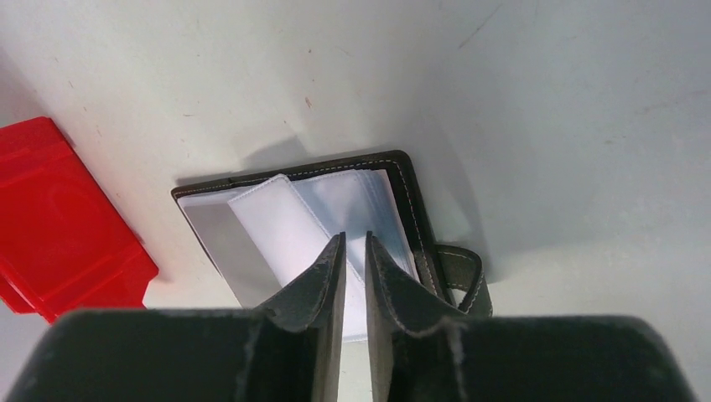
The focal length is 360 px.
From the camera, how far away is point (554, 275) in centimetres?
12.5

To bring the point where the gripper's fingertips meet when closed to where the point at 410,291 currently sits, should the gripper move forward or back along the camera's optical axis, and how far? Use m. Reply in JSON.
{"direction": "back", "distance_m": 0.062}

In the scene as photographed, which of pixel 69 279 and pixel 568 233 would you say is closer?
pixel 568 233

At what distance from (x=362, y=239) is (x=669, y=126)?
107mm

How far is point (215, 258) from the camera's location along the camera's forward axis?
0.714 ft

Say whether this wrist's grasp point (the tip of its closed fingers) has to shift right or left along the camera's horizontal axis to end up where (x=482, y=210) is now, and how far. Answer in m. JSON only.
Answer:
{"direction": "right", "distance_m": 0.045}

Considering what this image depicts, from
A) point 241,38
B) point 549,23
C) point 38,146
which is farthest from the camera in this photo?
point 38,146

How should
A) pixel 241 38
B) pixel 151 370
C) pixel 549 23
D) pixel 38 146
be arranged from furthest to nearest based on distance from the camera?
1. pixel 38 146
2. pixel 241 38
3. pixel 549 23
4. pixel 151 370

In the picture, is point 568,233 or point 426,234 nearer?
point 568,233

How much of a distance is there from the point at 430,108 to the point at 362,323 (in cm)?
12.1

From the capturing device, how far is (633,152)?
0.094 metres

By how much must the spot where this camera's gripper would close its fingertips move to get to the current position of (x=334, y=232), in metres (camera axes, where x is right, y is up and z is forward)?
(-0.009, 0.003, 0.013)

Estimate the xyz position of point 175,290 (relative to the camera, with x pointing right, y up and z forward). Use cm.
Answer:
(-16.0, -7.8, 31.5)

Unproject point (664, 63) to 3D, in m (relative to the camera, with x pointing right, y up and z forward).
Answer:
(0.070, 0.032, 0.082)

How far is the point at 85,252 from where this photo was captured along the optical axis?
264 mm

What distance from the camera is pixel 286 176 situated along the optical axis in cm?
16.2

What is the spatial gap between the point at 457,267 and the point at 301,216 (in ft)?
0.237

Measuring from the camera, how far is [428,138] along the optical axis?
0.121m

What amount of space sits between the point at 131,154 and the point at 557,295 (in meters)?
0.246

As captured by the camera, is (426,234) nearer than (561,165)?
No

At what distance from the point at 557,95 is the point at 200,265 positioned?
0.813ft

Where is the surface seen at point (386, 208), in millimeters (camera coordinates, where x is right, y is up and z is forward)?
(11, -3, 143)

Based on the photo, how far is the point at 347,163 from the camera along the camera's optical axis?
141mm

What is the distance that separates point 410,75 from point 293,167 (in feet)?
0.229

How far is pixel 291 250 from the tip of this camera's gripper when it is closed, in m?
0.045

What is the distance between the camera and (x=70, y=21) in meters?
0.187

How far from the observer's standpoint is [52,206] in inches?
9.94
